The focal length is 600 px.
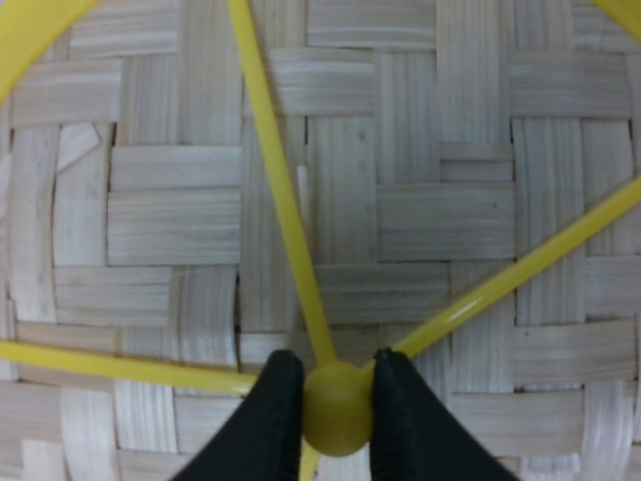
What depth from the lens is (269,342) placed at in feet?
0.395

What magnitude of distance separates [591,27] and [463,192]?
0.041 meters

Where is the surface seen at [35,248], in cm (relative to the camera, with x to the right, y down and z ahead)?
(-5.9, 0.2, 12.7)

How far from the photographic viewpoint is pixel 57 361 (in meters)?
0.128

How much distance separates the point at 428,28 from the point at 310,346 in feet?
0.219

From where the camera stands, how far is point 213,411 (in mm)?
123

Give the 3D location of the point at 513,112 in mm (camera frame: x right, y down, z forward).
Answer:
(38, -25, 120)

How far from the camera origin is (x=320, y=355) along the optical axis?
0.390ft

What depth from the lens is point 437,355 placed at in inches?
4.69

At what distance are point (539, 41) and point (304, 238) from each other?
0.061 metres

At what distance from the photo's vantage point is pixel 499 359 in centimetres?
11.8

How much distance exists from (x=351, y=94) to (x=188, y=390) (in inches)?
2.69

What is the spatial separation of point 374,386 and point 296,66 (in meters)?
0.065

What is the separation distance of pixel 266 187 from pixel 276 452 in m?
0.058

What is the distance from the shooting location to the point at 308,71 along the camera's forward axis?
12.2cm

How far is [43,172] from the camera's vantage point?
0.127 metres

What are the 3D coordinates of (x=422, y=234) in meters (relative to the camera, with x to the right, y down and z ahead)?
(0.020, -0.001, 0.120)

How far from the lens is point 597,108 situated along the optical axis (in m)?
0.119
